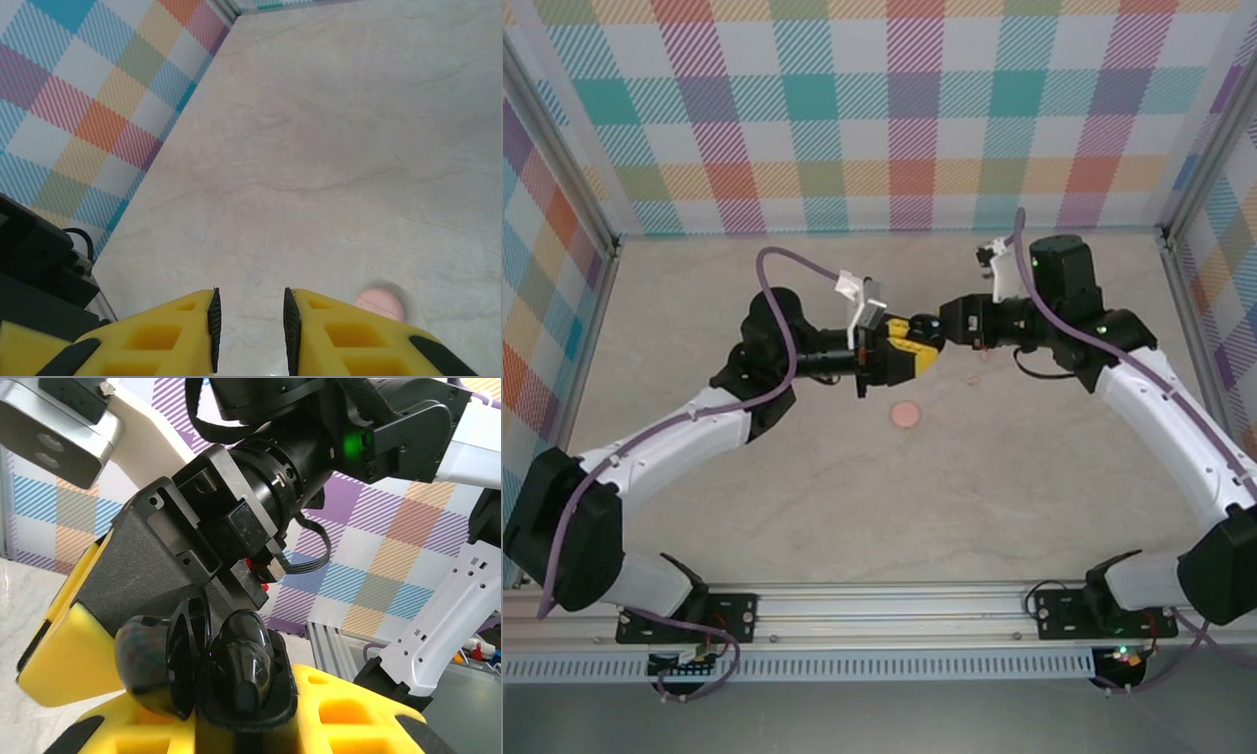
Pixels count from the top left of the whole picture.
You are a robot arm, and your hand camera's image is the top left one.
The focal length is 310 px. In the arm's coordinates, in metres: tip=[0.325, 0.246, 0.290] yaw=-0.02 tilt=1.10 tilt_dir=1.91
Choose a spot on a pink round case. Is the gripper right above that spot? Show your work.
Pink round case: pixel (380, 303)
Going straight down, the gripper lands at: (416, 345)
Error right in the picture ≈ -0.020 m
Error up in the picture ≈ 0.038 m
Picture right, in the arm's axes = (cos(yaw), sin(yaw)) = (cos(-0.02), sin(-0.02)) = (1.000, -0.020)
Picture up, in the arm's axes = (-sin(yaw), cos(yaw)) = (0.020, 1.000)
Move = error right * picture right + error up * picture up = -0.020 * (1.000, -0.020) + 0.038 * (0.020, 1.000) = (-0.019, 0.038) m
New position = tip + move = (0.325, 0.246) + (-0.019, 0.038) = (0.306, 0.284) m
Distance to move = sqrt((-0.019)^2 + 0.038^2) = 0.042 m
Lined up (within 0.02 m)? 0.042 >= 0.02, so no
